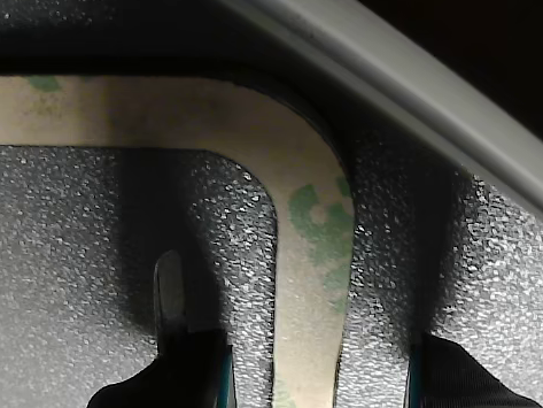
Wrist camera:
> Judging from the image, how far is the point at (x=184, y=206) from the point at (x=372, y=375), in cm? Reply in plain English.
Best guess: 4.5 cm.
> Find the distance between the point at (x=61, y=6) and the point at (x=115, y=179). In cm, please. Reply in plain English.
I'd say 2.7 cm.
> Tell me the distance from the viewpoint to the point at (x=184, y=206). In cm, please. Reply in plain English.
It's 11.2 cm away.
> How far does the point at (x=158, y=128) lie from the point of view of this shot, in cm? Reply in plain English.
It's 10.3 cm away.
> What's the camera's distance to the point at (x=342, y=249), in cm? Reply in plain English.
The point at (x=342, y=249) sits about 11.2 cm away.
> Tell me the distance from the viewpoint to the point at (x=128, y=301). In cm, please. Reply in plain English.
12.2 cm from the camera.
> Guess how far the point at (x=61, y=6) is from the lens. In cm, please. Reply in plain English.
I'd say 9.7 cm.
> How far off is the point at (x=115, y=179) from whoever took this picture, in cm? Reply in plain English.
Depth: 11.0 cm.
